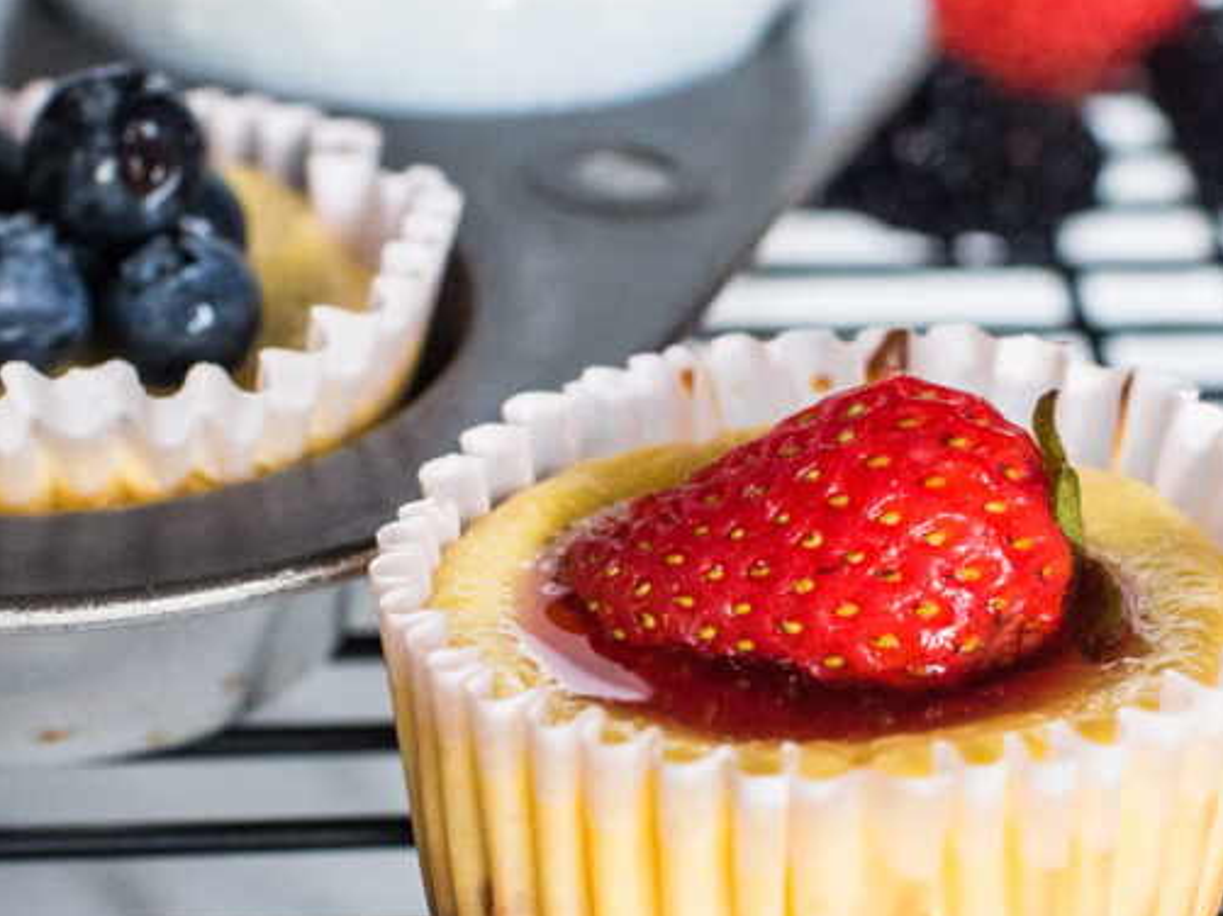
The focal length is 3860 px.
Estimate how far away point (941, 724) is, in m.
0.29
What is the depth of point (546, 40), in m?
0.40
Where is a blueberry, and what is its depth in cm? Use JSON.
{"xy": [113, 157], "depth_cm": 33.1}
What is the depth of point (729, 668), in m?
0.30
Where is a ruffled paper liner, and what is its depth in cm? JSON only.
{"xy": [805, 853], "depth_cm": 28.5}
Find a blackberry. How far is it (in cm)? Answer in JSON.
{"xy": [975, 164], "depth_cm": 44.6}
